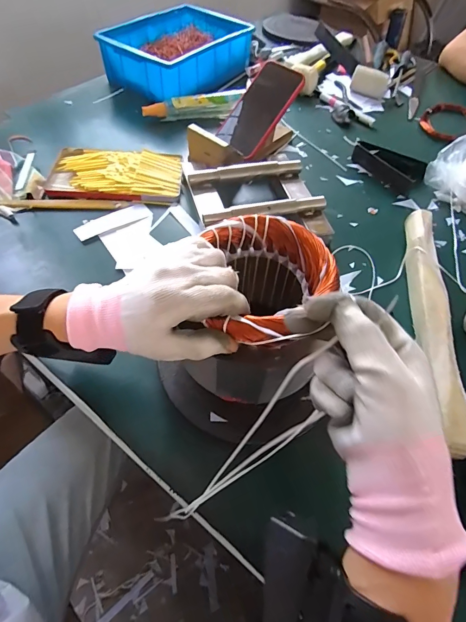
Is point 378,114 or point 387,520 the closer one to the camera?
point 387,520

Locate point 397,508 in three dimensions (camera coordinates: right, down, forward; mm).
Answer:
(82, 98, 179)

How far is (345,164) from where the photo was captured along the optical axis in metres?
0.639

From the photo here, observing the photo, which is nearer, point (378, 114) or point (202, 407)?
point (202, 407)

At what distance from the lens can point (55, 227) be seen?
1.626ft

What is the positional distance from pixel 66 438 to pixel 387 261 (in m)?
0.525

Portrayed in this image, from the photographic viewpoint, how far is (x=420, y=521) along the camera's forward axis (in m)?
0.172

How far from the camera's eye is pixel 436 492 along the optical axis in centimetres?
17.3

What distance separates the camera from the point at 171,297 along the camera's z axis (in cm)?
24.8

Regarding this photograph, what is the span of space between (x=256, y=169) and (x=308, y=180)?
115mm

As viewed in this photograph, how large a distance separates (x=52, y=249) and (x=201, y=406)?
29.7cm

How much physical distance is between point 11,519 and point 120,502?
549 mm

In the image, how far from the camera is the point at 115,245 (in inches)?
19.54

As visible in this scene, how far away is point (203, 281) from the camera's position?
25.6cm

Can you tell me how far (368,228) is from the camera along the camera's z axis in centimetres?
54.7

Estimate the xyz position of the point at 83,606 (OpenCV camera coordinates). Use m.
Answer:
(-0.335, 0.662, 0.809)

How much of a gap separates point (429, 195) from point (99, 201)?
0.526m

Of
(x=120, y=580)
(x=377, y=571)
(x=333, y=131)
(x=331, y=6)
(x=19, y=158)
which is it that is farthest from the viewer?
(x=331, y=6)

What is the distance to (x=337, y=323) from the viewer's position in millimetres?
222

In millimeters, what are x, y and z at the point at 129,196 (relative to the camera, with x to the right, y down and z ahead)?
(-153, -169, 533)

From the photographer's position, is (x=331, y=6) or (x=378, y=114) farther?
(x=331, y=6)

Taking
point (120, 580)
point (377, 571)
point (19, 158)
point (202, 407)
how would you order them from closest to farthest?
point (377, 571), point (202, 407), point (19, 158), point (120, 580)

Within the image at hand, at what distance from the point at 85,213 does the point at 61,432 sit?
322 millimetres
